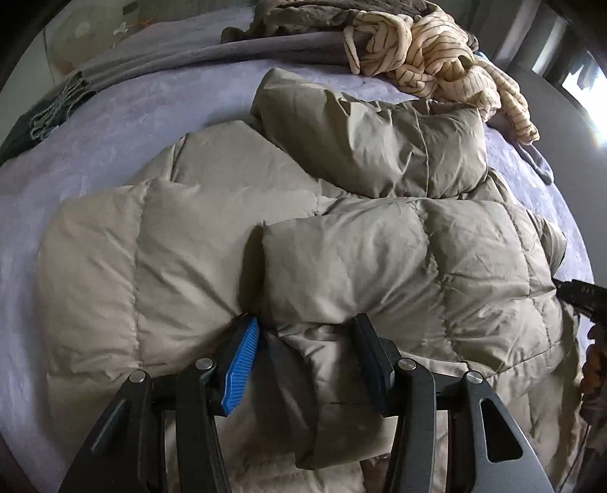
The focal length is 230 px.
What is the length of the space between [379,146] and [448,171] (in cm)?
7.0

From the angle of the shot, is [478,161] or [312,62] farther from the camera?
[312,62]

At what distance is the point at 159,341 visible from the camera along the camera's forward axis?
8.6 centimetres

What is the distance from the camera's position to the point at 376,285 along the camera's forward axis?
0.343 ft

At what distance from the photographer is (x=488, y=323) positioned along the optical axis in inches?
3.80

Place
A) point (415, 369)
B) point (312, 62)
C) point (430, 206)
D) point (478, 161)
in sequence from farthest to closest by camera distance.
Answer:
point (312, 62) > point (478, 161) > point (430, 206) > point (415, 369)

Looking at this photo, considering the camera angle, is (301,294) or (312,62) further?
(312,62)

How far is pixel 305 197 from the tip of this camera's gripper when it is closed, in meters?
0.070

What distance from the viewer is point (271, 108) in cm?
14.9

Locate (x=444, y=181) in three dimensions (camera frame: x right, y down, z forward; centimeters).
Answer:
(11.6, -6.5, 16.2)

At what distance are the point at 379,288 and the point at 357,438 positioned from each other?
0.224 ft

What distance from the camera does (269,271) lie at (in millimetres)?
100

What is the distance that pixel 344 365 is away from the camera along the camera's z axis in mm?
89

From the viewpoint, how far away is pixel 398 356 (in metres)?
0.077

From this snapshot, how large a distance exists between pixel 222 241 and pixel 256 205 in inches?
1.09

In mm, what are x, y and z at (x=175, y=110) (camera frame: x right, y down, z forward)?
(-158, -180, 211)

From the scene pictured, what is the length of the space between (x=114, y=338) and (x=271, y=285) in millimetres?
84

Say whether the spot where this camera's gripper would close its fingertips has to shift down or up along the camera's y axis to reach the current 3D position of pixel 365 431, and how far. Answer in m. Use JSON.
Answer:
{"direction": "down", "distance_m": 0.033}

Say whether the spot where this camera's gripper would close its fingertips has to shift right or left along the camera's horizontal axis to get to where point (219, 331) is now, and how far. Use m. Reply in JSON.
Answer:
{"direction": "left", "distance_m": 0.038}

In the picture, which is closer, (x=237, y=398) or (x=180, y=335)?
(x=237, y=398)

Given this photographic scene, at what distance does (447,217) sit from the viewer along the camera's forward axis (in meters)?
0.120

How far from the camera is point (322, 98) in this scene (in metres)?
0.138

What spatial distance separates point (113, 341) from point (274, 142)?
0.160 meters

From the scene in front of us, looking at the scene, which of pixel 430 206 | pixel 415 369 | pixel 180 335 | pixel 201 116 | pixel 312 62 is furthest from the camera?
pixel 312 62

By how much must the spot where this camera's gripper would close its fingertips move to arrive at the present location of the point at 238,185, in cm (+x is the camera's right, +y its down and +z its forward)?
(-4.0, -7.9, 0.2)

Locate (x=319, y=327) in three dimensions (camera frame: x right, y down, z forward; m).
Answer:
(0.006, 0.030, 0.098)

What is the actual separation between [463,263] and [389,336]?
2.31 inches
